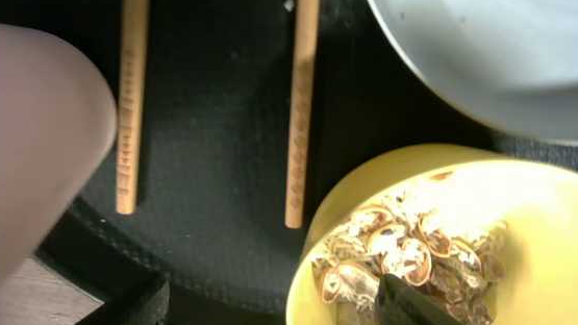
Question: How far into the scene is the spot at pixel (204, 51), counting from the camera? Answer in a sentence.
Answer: The spot at pixel (204, 51) lies at roughly 128 millimeters from the camera.

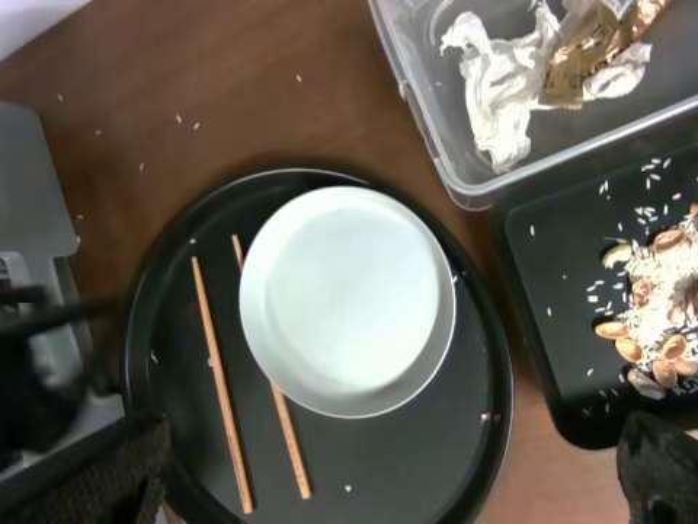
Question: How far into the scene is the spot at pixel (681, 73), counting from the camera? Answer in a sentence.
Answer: The spot at pixel (681, 73) lies at roughly 308 millimeters from the camera.

